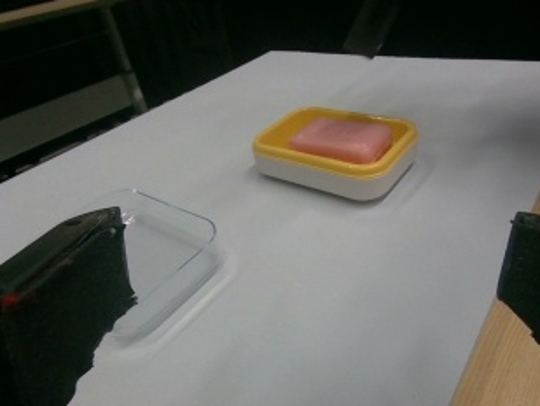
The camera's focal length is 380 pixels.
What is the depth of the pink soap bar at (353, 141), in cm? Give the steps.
Physical size ≈ 7.8 cm
Endpoints: (296, 136), (390, 145)
Apparent size = √((390 − 296)² + (145 − 136)²) = 94 px
Distance = focal length × physical size ÷ apparent size = 380 × 7.8 ÷ 94 = 31.5 cm
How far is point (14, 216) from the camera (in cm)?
37.7
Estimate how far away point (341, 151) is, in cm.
29.9
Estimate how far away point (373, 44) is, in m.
0.26
